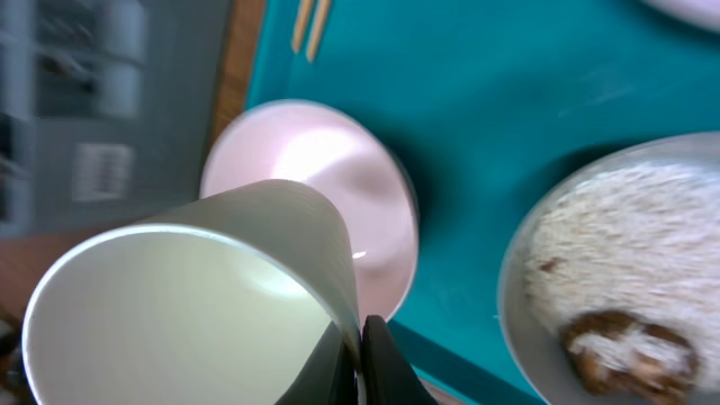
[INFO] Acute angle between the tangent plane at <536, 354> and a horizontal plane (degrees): 73
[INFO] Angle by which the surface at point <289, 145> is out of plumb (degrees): 41
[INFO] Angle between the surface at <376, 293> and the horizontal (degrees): 60
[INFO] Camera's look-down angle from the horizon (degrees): 64
